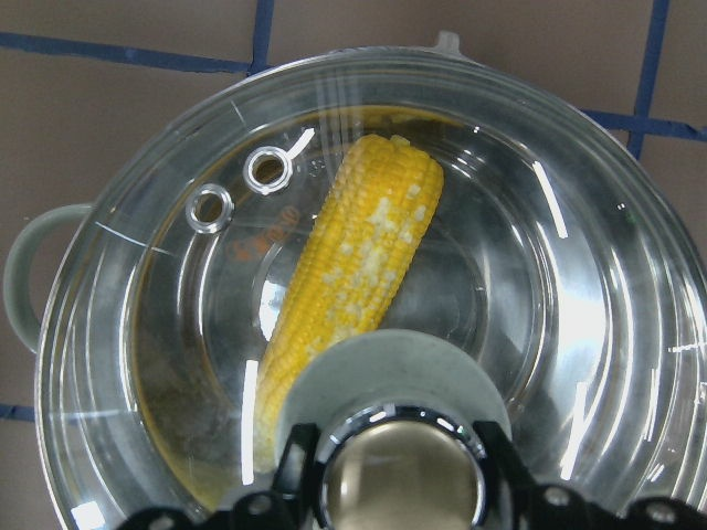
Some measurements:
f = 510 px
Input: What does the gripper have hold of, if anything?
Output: The knob of a clear lid
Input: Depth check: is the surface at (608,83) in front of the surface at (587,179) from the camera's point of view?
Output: no
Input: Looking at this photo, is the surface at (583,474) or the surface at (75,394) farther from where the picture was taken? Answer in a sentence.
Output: The surface at (583,474) is the farther one.
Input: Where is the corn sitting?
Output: The corn is inside a shiny metal pot, under a clear lid.
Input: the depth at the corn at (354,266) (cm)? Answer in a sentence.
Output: It's 23.5 cm away.
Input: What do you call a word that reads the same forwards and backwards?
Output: A word that reads the same both ways is called a palindrome.
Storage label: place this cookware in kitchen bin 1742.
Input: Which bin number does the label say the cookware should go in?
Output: The label says it should go in bin 1742.
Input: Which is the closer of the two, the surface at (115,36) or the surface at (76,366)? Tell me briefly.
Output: The surface at (76,366), it seems.
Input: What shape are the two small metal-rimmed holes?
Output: The two small holes are round.
